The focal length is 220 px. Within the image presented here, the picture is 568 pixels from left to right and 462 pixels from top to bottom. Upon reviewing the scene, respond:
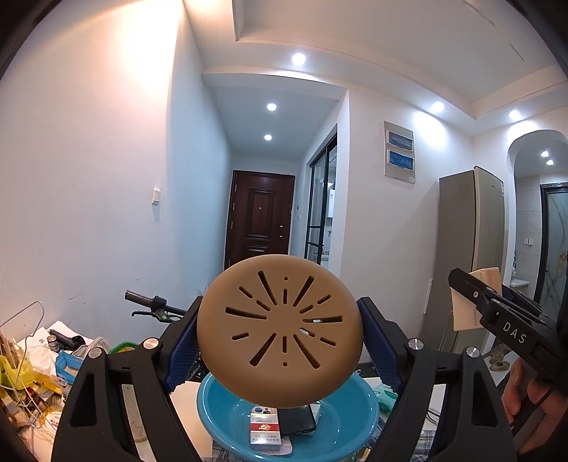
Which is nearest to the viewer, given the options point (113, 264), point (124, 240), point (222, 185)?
point (113, 264)

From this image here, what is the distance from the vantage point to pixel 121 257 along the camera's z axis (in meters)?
0.82

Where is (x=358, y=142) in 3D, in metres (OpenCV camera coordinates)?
(0.567, -0.746, 1.481)

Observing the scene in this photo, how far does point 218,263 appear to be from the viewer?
3.38 metres

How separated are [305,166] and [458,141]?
7.526 feet

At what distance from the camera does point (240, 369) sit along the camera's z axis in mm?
74

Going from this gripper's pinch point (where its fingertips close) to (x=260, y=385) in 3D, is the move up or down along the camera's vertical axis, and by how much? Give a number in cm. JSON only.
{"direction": "down", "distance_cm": 2.2}

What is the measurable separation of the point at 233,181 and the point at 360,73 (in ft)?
10.14

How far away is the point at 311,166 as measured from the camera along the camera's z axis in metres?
3.14

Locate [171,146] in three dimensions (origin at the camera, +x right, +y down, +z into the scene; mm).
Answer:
(-743, -623, 1222)

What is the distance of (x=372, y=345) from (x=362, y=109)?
6.166 feet

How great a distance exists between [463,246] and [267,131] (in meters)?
2.65

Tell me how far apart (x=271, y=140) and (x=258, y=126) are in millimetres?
470

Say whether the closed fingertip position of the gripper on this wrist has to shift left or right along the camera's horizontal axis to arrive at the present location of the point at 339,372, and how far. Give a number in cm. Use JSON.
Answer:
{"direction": "right", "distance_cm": 2.4}

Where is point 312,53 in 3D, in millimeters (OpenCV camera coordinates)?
(212, -1369, 1157)

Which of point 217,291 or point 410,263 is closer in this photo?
point 217,291

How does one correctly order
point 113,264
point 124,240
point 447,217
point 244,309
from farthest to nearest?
point 447,217
point 124,240
point 113,264
point 244,309

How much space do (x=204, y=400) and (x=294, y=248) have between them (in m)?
3.46

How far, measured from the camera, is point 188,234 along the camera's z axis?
1.83 metres

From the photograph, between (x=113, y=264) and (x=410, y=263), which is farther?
(x=410, y=263)

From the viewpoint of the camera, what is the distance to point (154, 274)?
119.5cm

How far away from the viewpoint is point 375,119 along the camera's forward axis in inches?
58.36

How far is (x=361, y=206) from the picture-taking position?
150.9cm

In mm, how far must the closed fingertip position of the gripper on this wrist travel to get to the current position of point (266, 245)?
3971

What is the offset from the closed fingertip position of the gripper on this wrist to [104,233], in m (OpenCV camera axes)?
(-0.739, -0.062, 0.547)

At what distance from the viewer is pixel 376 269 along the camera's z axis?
1547mm

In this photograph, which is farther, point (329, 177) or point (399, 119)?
point (329, 177)
